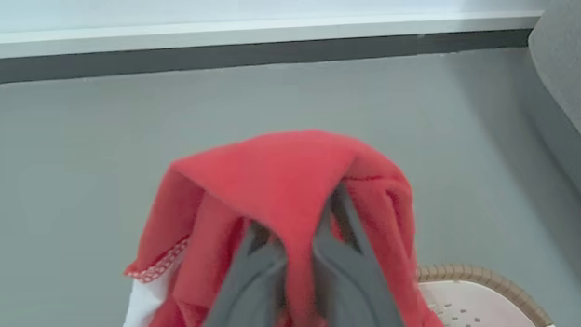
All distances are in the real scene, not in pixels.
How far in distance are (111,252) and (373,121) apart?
13.67 inches

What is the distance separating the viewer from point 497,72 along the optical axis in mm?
658

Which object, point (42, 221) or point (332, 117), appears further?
point (332, 117)

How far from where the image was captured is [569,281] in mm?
490

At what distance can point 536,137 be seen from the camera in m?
0.599

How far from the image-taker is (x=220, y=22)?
0.539 m

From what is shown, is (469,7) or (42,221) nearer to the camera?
(42,221)

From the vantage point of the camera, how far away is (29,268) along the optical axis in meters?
0.418

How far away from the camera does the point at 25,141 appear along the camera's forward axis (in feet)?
1.610

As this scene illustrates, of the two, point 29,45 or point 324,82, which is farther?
point 324,82

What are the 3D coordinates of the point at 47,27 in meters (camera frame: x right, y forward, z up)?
(-0.266, 0.493, 0.149)

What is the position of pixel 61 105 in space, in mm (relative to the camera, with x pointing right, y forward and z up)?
(-263, 522, 67)

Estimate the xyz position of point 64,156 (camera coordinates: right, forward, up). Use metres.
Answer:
(-0.244, 0.488, 0.008)

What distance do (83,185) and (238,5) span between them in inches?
10.47

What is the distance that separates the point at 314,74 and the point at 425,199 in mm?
222

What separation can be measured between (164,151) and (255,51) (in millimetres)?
180

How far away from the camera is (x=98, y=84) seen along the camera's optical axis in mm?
547

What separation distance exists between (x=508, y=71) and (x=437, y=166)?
9.00 inches

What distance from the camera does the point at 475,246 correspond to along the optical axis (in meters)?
0.500

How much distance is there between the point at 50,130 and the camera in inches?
19.77

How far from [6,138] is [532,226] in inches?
23.91
